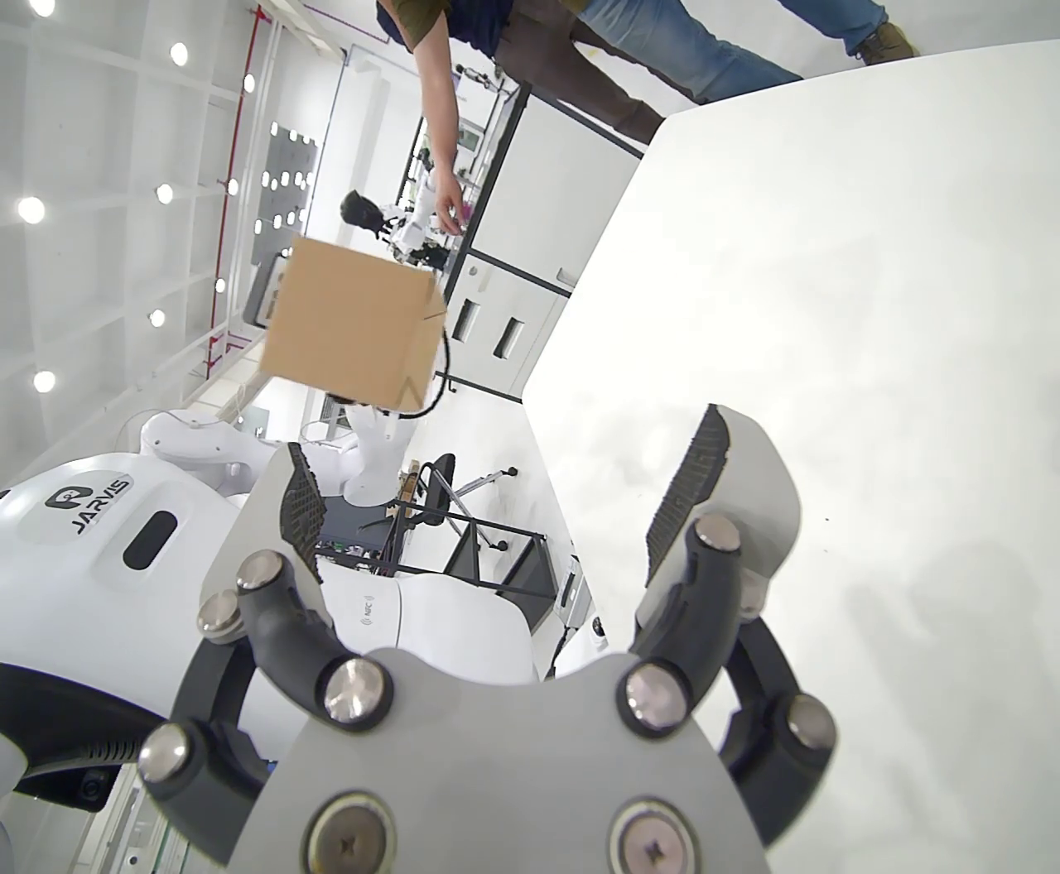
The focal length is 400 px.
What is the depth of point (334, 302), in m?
0.218
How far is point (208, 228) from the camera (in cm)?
513.3
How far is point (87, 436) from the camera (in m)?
4.006
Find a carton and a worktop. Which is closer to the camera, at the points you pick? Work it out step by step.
Carton: pixel (354, 327), depth ≈ 22.0 cm
Worktop: pixel (829, 290), depth ≈ 31.5 cm
Compare the depths: 22.0 < 31.5
Closer to the camera: carton
